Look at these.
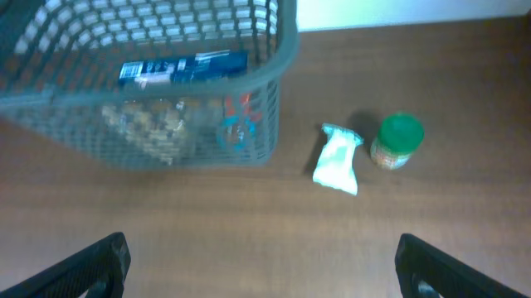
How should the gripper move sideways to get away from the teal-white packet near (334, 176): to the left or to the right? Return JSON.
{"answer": "left"}
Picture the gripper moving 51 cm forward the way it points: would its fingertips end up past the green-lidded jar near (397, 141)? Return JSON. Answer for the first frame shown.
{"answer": true}
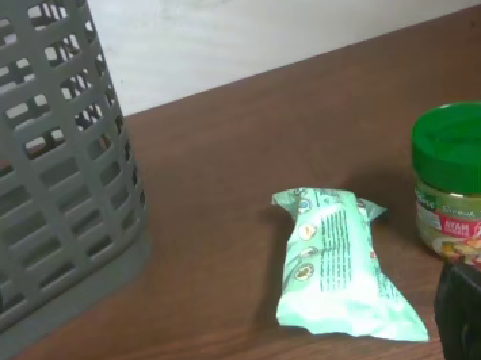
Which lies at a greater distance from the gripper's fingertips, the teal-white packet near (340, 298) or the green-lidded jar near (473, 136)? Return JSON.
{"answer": "green-lidded jar"}
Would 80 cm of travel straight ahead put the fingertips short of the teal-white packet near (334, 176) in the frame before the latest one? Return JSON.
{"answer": false}
